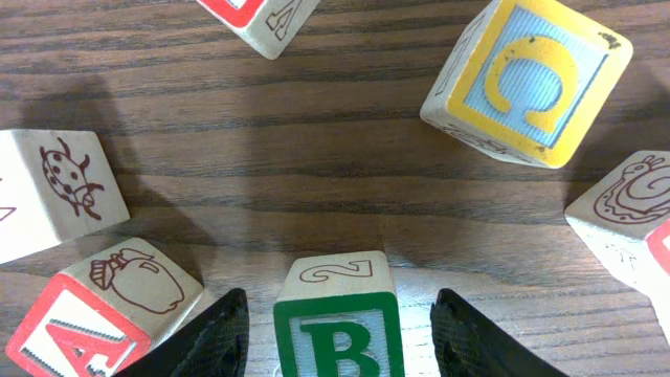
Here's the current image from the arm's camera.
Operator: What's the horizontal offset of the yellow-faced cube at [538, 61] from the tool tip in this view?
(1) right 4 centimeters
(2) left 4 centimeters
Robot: 1
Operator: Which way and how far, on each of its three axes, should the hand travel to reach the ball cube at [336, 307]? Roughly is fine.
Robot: right 0 centimeters, up 1 centimeter, back 1 centimeter
